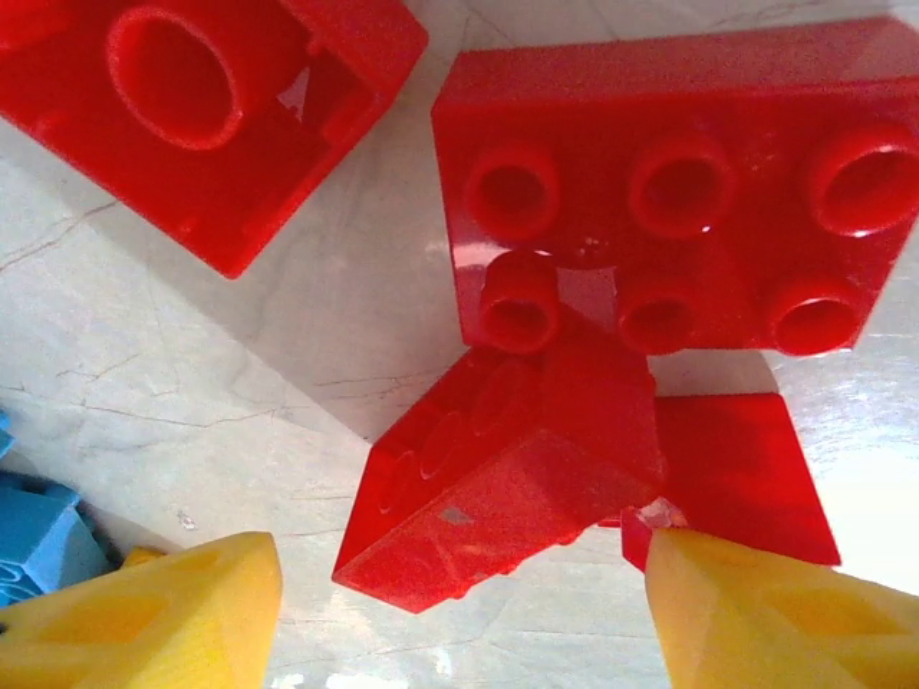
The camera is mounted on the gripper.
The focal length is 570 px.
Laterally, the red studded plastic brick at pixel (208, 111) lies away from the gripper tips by 2.6 cm to the left.
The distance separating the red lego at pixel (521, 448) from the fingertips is 3.2 cm.
